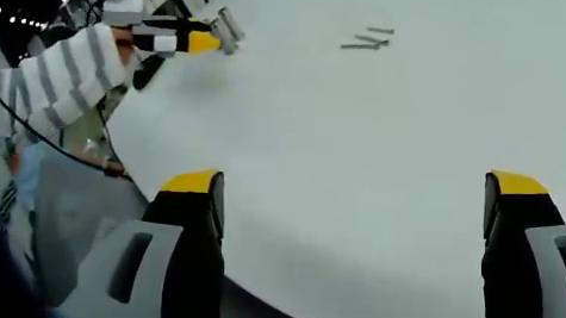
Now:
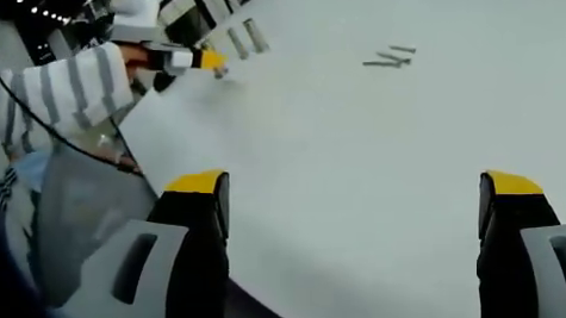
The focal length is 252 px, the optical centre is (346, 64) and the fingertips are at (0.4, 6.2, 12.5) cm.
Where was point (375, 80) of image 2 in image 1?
[355, 64]
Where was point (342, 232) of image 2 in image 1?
[337, 222]
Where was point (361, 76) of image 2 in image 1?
[341, 60]
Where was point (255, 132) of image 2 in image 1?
[240, 124]
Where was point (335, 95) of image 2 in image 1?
[316, 81]
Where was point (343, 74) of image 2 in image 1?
[323, 58]
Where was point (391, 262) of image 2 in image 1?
[389, 252]
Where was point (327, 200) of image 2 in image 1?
[318, 190]
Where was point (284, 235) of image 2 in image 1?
[279, 228]
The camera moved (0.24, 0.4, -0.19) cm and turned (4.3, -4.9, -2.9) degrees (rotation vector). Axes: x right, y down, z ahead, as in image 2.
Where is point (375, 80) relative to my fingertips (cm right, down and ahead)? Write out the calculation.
In image 1: (355, 64)
Lens distortion: small
Corrected for the turn = (355, 64) rotated by (-4.3, 4.9, 2.9) degrees = (376, 84)
Parallax in y = 84 - 80 = 4 px, too small to triangulate
Depth ~ 30.3 cm
Right of the camera = (x - centre x) * depth / focal length = (375 - 346) * 30.3 / 252 = 3.5 cm
Down from the camera = (y - centre y) * depth / focal length = (80 - 64) * 30.3 / 252 = 1.9 cm
Offset = (right, down, depth) - fingertips = (3.5, 1.9, 30.3) - (0.4, 6.2, 12.5) = (3.1, -4.3, 17.8) cm
Would the fingertips close on that exact spot? no
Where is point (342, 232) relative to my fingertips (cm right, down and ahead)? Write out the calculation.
In image 1: (337, 222)
Lens distortion: too large to triangulate
Depth ~ 16.9 cm
Right of the camera ~ -0.3 cm
Down from the camera ~ 13.5 cm
Offset = (right, down, depth) - fingertips = (-0.3, 13.5, 16.9) - (0.4, 6.2, 12.5) = (-0.7, 7.3, 4.4) cm
Would the fingertips close on that exact spot? no
